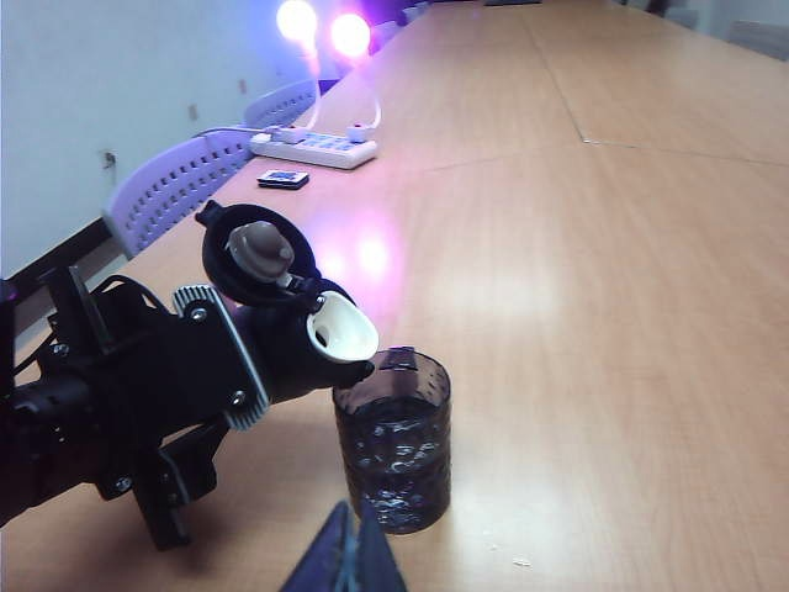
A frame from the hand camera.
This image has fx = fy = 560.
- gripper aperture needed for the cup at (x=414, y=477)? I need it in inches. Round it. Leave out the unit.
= 3
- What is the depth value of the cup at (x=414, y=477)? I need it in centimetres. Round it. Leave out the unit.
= 36
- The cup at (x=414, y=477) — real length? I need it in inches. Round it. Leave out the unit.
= 5
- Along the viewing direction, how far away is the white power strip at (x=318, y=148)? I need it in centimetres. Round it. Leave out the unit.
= 113
